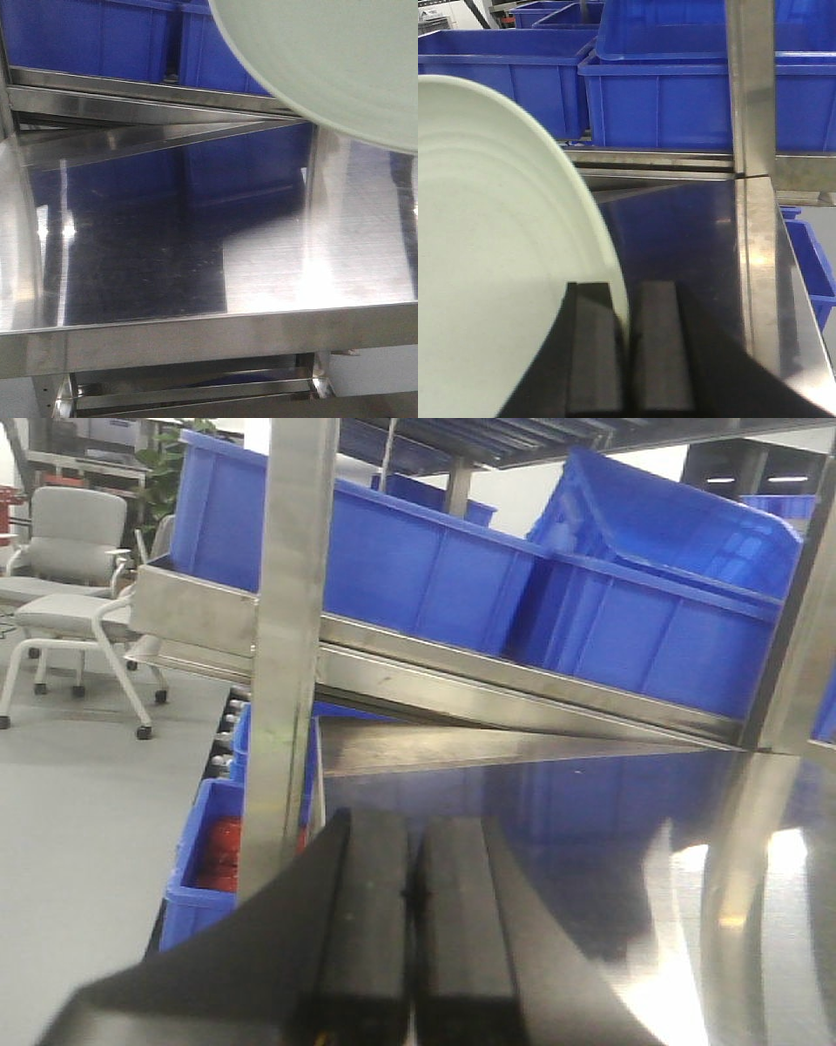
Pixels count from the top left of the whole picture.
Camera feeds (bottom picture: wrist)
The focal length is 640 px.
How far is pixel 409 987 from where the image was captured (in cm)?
7.4

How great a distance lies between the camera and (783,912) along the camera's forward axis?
0.428m

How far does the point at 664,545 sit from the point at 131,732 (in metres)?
2.187

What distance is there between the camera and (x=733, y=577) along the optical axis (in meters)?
1.130

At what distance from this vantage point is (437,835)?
0.103m

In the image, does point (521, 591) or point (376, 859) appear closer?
point (376, 859)

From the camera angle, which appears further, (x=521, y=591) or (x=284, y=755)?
(x=521, y=591)

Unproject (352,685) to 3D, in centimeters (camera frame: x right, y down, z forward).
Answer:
(-5.5, -1.9, 69.7)

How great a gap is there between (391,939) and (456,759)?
570 mm

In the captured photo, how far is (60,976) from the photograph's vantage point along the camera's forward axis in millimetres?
1318

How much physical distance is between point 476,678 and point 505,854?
66.9 centimetres

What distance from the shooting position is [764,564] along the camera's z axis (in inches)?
43.75

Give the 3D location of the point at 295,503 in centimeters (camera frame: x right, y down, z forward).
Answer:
(-10.3, -19.1, 62.0)

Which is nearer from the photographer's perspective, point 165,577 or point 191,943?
point 191,943

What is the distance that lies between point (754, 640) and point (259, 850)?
2.210ft

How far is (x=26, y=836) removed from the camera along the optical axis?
5.756 ft

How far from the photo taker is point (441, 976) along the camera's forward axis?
7.4 centimetres
